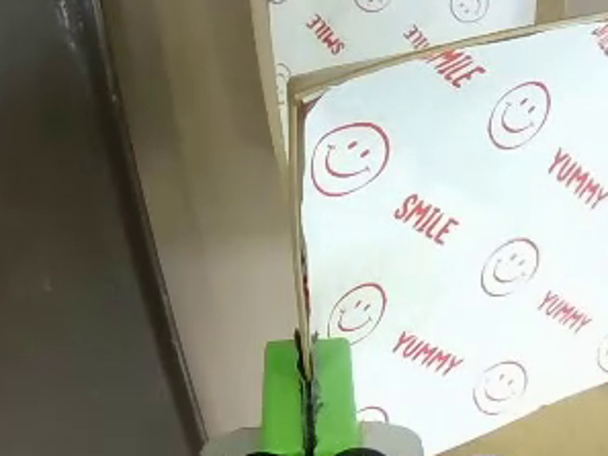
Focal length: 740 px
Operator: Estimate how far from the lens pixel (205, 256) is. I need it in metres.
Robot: It's about 0.368 metres away.
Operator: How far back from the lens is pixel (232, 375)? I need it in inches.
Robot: Roughly 15.8 inches.
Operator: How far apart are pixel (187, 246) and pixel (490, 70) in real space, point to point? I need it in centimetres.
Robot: It comes to 24.6 centimetres.
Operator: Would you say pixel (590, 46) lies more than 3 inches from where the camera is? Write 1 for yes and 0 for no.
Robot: 1
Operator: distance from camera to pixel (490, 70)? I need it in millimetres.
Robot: Maybe 141 millimetres.
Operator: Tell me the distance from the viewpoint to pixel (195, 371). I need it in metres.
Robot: I'd estimate 0.398 metres.
